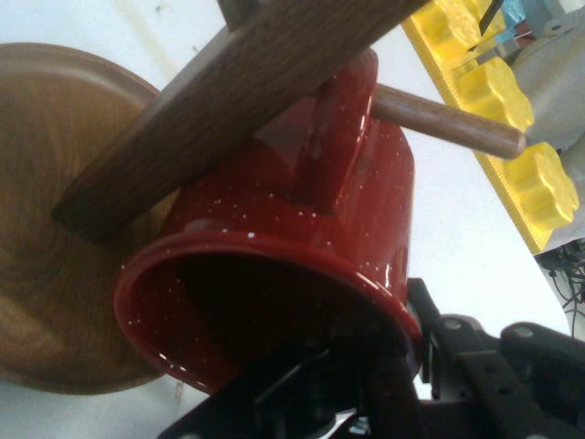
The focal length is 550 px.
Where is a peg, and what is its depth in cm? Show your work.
Pixel: (449, 124)
Opposite edges: (373, 100), (525, 148)
Span in the image = sqrt((525 - 373)^2 + (148 - 100)^2) = 159 px
True span ≈ 4.5 cm
Distance from the camera = focal length * true span / span in the image = 550 * 4.5 / 159 = 15.6 cm
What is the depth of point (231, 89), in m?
0.15
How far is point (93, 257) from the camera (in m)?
0.23
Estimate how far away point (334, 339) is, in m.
0.14
